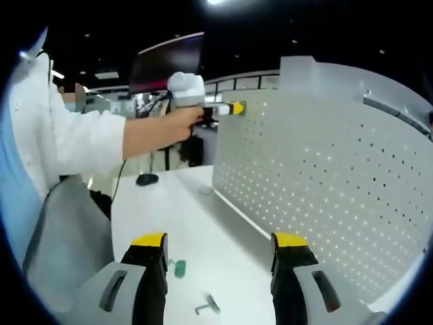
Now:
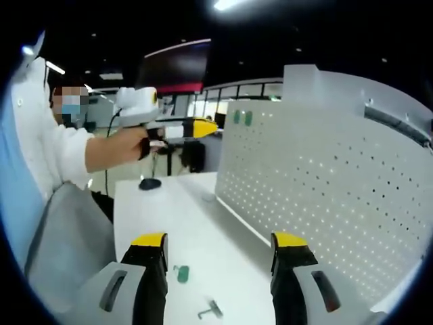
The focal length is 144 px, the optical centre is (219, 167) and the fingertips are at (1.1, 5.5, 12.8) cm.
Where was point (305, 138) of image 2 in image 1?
[302, 126]
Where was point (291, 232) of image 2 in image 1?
[289, 224]
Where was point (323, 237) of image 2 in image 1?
[322, 228]
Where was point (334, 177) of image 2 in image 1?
[332, 165]
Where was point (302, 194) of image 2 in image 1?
[300, 184]
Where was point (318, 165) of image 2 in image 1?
[315, 154]
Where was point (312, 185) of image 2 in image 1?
[309, 174]
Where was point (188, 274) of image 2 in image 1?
[185, 268]
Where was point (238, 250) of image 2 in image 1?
[236, 243]
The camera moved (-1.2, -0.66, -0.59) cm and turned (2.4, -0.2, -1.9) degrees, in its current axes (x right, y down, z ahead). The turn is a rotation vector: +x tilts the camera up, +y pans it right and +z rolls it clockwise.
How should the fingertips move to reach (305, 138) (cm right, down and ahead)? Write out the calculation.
Match in image 1: (302, 126)
Lens distortion: too large to triangulate
Depth by eye: about 25.8 cm
Right of the camera: about 18.1 cm
Down from the camera: about -6.1 cm
Offset = (right, down, depth) - fingertips = (18.1, -6.1, 25.8) - (1.1, 5.5, 12.8) = (17.0, -11.6, 13.0) cm
Would closing now pinch that exact spot? no
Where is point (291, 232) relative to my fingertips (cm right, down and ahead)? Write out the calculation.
Match in image 1: (289, 224)
Lens distortion: too large to triangulate
Depth by eye: about 29.0 cm
Right of the camera: about 17.4 cm
Down from the camera: about 15.8 cm
Offset = (right, down, depth) - fingertips = (17.4, 15.8, 29.0) - (1.1, 5.5, 12.8) = (16.3, 10.3, 16.2) cm
Would closing now pinch that exact spot? no
